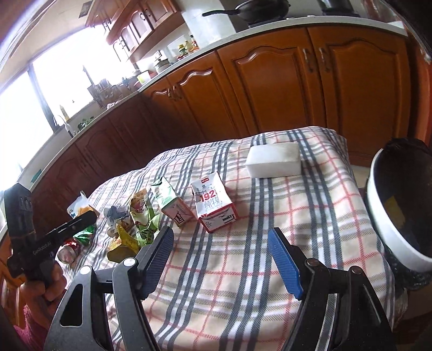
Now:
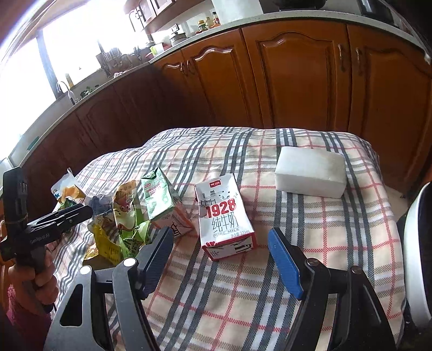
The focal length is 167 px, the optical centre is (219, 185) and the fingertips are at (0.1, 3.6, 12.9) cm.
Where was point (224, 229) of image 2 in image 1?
[212, 205]
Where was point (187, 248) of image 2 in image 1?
[190, 229]
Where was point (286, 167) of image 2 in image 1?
[253, 159]
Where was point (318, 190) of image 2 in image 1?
[281, 171]
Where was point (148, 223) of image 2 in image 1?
[159, 214]
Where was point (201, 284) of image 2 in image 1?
[202, 251]
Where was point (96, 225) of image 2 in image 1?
[115, 228]
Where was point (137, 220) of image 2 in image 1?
[150, 216]
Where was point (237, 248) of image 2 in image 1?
[224, 219]
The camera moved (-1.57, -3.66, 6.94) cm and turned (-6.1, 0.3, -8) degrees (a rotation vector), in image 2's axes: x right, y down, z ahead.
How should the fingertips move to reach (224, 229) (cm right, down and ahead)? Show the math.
Match in image 1: (212, 205)
Lens distortion: small
Corrected for the turn = (212, 205) rotated by (6.1, -0.3, 8) degrees = (210, 186)
Shift in y = 186 - 229 = -43 px
Pixels from centre = 186 - 185 = 1 px
Depth = (focal length × move down - pixels from centre × move ahead) / shift = (167 × (-3.66) - 1 × 6.94) / (-43) = (-611.22 - 6.94) / (-43) = -618.16 / (-43) = 14.4 cm
Right of the camera = (x - centre x) × depth / focal length = (224 - 219) × 14.4 / 167 = 0.4 cm
Down from the camera = (y - centre y) × depth / focal length = (229 - 185) × 14.4 / 167 = 3.8 cm
Offset = (right, down, depth) - fingertips = (0.4, 3.8, 14.4) - (0.1, 3.6, 12.9) = (0.3, 0.2, 1.5) cm
Would closing now pinch that exact spot? maybe
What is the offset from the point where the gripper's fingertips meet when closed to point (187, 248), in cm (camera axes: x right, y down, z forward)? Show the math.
Match in image 1: (190, 229)
Lens distortion: small
Corrected for the turn = (190, 229) rotated by (6.1, -0.3, 8) degrees = (185, 206)
Shift in y = 206 - 248 = -42 px
Pixels from centre = 206 - 185 = 21 px
Depth = (focal length × move down - pixels from centre × move ahead) / shift = (167 × (-3.66) - 21 × 6.94) / (-42) = (-611.22 - 145.74) / (-42) = -756.96 / (-42) = 18.0 cm
Right of the camera ≈ -3.6 cm
Down from the camera ≈ 7.2 cm
Offset = (right, down, depth) - fingertips = (-3.6, 7.2, 18.0) - (0.1, 3.6, 12.9) = (-3.7, 3.6, 5.1) cm
Would closing now pinch that exact spot? no
